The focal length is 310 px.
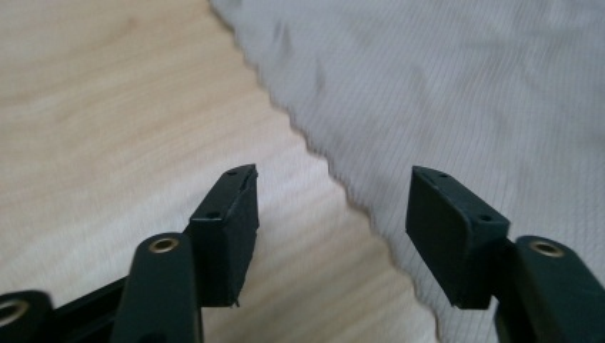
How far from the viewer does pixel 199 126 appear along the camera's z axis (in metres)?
0.130

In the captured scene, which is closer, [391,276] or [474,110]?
[391,276]

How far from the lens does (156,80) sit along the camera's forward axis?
0.455 ft

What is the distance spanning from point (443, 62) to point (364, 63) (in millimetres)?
44

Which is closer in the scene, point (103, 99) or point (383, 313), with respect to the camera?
point (383, 313)

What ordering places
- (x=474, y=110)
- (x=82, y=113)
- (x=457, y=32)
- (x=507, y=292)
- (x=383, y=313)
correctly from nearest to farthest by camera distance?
(x=507, y=292), (x=383, y=313), (x=82, y=113), (x=474, y=110), (x=457, y=32)

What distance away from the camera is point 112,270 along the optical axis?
0.334 ft

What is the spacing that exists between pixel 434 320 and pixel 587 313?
64 mm

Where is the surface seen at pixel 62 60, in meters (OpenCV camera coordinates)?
(-0.108, -0.050, 0.138)

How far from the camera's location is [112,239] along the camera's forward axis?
106 millimetres

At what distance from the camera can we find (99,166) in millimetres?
118

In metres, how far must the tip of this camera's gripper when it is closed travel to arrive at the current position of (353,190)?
0.015

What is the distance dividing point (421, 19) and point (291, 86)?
94 millimetres

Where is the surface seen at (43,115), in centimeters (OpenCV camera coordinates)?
(-10.5, -2.3, 12.5)

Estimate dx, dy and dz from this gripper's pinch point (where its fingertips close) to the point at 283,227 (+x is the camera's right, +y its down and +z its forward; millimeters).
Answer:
(-17, 13, 1)

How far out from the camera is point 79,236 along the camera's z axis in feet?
0.346

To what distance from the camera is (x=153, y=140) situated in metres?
0.125

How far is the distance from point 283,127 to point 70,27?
115 millimetres

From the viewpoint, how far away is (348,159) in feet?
0.428

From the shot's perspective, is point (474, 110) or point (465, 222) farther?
point (474, 110)

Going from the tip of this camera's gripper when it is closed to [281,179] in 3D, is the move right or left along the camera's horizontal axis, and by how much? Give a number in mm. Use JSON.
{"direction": "left", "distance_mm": 18}

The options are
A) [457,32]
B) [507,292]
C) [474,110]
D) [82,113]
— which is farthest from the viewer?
[457,32]

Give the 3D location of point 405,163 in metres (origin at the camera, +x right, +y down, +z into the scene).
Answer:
(0.044, -0.004, 0.133)

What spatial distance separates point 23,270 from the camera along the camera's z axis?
0.325 feet

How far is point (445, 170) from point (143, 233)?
4.81 inches

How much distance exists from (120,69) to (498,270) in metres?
0.160

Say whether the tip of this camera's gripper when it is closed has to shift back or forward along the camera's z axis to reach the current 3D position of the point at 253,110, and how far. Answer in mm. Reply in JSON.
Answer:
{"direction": "forward", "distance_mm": 23}
